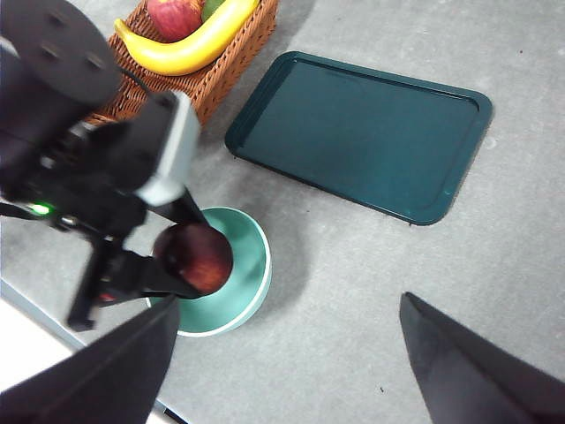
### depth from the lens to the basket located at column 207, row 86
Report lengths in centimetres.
Approx. 44.8 centimetres.

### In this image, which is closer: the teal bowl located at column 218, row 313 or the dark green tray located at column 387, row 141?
The teal bowl.

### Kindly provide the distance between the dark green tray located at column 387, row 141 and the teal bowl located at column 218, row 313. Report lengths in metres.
Approx. 0.246 metres.

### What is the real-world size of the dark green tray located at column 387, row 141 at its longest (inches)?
Approx. 10.5 inches.

